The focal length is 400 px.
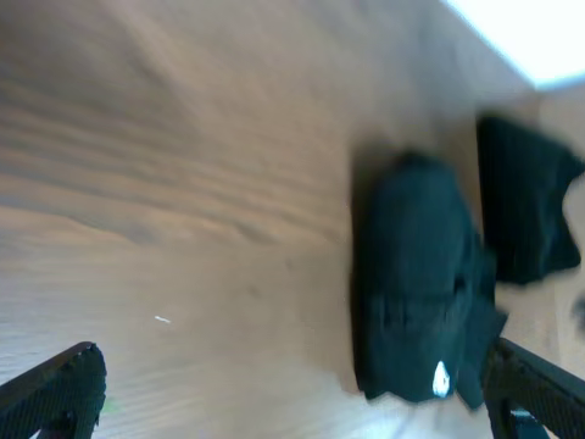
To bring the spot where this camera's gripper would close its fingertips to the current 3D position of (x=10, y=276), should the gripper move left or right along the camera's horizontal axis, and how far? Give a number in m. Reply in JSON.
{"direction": "left", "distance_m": 0.130}

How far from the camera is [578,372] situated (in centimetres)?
85.4

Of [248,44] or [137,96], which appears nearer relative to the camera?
[137,96]

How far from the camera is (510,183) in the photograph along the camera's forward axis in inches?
23.25

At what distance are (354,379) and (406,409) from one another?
0.101 metres

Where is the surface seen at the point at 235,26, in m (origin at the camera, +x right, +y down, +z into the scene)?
(-0.042, -0.143, 0.292)

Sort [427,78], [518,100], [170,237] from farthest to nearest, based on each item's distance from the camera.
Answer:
[518,100] > [427,78] > [170,237]

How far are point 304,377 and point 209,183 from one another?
0.169 metres

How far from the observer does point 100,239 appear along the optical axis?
21.2cm

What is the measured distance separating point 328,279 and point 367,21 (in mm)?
277

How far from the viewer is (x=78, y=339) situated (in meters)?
0.201

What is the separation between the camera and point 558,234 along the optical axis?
0.633 metres

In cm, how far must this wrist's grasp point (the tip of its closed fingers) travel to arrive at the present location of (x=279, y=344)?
21.1

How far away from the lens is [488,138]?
60.4cm

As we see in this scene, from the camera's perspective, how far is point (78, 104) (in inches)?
8.25

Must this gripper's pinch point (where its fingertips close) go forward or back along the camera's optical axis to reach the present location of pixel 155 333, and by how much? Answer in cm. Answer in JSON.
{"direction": "forward", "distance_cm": 13.5}

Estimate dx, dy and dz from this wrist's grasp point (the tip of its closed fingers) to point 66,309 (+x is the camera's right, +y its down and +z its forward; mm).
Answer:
(-112, 12, 103)

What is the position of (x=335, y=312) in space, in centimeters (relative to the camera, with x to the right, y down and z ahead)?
(3.7, 8.1, 34.5)

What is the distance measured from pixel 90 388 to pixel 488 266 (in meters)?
0.446

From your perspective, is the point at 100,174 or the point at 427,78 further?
the point at 427,78

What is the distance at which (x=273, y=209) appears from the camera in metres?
0.304

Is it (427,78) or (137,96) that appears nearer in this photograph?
(137,96)

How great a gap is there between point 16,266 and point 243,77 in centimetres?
19.2

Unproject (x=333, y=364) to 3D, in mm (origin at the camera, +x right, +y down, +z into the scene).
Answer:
(35, 123, 339)

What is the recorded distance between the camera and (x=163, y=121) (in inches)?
9.63

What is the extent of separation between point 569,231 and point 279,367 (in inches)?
23.58

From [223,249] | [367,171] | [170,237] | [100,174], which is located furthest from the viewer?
[367,171]
